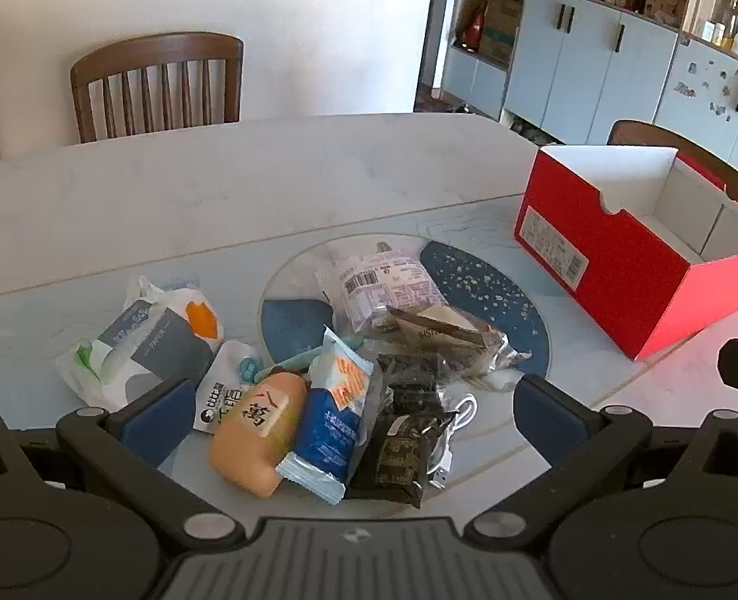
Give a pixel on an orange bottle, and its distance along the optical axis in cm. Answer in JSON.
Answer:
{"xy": [258, 433], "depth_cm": 25.2}

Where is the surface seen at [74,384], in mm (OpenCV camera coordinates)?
(-192, 59, 281)

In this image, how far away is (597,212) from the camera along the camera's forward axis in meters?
0.414

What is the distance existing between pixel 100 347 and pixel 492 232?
415mm

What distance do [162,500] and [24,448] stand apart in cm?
3.6

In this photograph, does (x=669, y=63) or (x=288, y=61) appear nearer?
(x=288, y=61)

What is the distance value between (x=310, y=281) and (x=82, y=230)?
250 mm

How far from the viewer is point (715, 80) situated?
1.543 m

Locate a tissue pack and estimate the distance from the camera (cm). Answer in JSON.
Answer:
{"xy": [143, 344], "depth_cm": 29.7}

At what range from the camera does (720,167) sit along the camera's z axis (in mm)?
835

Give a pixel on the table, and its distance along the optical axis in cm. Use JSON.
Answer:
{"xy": [195, 196], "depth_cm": 52.0}

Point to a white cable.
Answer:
[462,418]

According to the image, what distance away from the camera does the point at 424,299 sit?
0.386m

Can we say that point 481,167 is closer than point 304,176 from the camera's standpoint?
No

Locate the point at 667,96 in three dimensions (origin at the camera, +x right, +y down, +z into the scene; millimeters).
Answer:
(1349, -879, 1781)

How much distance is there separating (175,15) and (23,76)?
0.428 meters

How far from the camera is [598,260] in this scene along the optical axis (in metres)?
0.425

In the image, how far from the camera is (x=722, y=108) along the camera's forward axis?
156.0 cm

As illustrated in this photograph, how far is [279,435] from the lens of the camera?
0.259 meters

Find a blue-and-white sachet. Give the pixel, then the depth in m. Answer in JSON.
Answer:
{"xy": [331, 417], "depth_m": 0.276}

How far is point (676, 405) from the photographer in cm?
36.6

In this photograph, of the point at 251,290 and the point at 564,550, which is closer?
the point at 564,550

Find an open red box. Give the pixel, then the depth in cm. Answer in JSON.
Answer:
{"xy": [645, 252], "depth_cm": 37.2}
